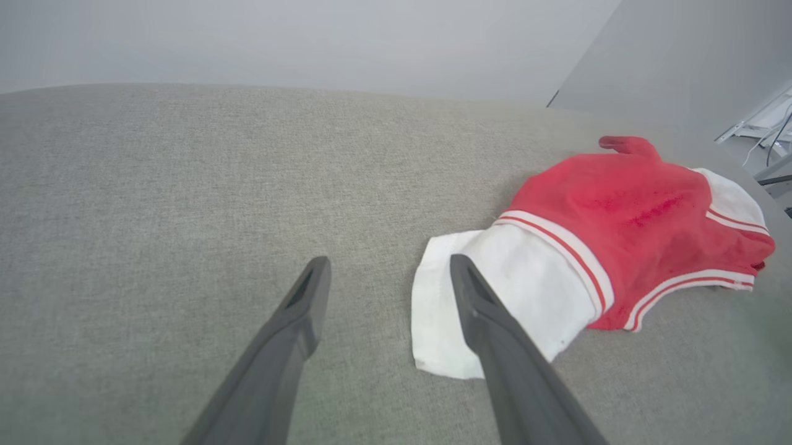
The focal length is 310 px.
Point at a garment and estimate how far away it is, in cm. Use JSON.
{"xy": [653, 229], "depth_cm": 21.5}
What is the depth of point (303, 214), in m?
0.23
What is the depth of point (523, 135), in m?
0.37
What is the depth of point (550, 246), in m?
0.20
